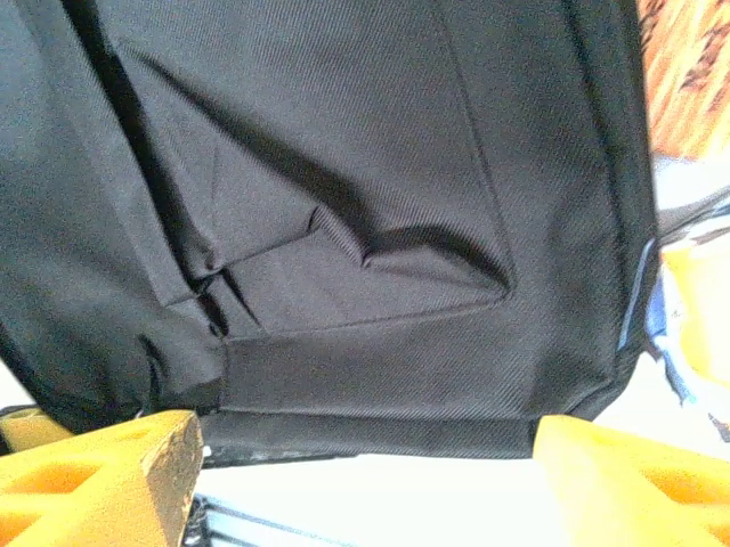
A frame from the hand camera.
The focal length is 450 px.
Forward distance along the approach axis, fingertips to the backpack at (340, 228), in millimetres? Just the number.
115
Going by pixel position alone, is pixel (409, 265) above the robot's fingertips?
Yes.
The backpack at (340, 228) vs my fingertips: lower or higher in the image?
Higher.
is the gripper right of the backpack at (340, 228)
Yes.
